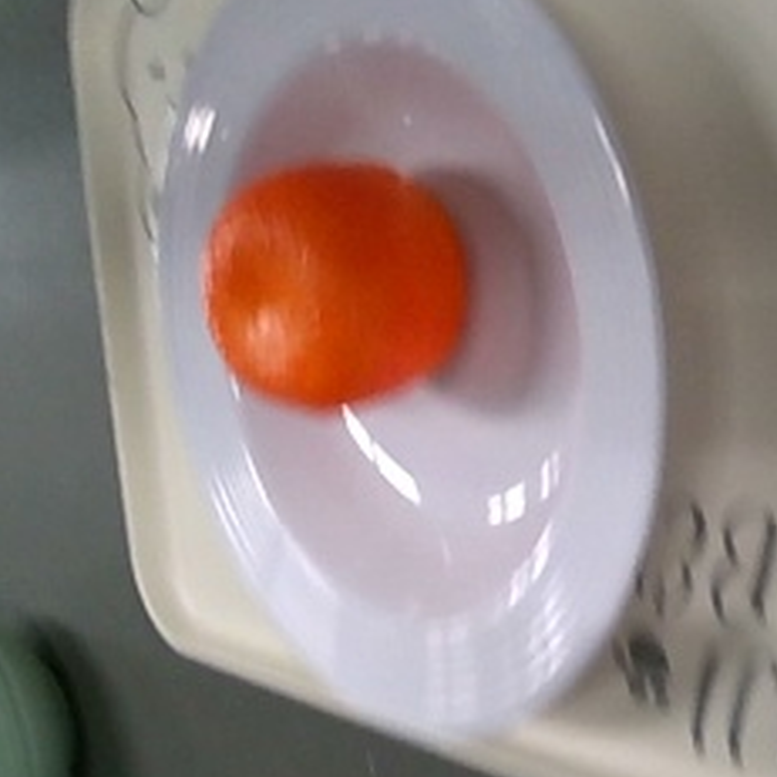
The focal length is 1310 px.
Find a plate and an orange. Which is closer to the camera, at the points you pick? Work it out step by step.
Plate: pixel (435, 536), depth: about 38.6 cm
Orange: pixel (331, 264), depth: about 33.0 cm
Compare the depths: 33.0 < 38.6
Closer to the camera: orange
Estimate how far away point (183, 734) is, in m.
0.549
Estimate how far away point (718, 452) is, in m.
0.321
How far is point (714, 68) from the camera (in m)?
0.302
